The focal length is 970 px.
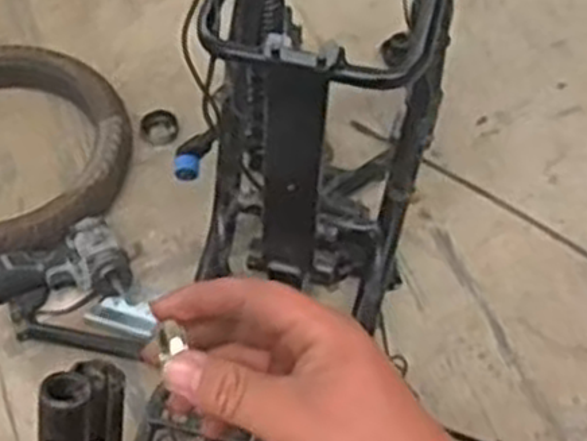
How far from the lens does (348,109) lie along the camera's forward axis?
4.499 feet

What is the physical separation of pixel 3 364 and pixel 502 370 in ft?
1.91

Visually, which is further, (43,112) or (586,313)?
(43,112)

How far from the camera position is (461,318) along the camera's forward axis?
118.7 cm

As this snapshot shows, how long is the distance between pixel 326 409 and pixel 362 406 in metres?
0.02

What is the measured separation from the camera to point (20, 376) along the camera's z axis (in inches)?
44.10

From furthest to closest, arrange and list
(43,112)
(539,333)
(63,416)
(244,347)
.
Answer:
(43,112), (539,333), (244,347), (63,416)

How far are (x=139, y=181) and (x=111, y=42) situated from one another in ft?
0.91

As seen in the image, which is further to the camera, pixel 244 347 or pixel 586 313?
pixel 586 313

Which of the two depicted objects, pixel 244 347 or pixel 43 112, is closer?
pixel 244 347

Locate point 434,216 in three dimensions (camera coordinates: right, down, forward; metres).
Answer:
(0.179, -0.006, 1.275)

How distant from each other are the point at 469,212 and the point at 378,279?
210mm

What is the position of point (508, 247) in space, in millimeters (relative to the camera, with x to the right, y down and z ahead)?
(267, 33, 1255)

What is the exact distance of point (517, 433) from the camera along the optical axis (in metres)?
1.11

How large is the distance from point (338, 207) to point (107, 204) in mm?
302

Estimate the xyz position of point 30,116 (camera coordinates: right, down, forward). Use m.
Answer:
(-0.380, -0.150, 1.374)

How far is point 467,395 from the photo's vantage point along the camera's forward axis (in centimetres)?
113.3

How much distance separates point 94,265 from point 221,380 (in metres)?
0.76

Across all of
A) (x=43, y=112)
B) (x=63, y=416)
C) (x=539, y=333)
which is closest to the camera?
(x=63, y=416)

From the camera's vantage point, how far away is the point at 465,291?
47.46 inches

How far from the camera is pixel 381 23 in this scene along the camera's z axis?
4.879ft

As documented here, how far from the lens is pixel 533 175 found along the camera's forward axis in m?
1.33

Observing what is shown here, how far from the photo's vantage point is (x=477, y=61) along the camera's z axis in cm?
144.3
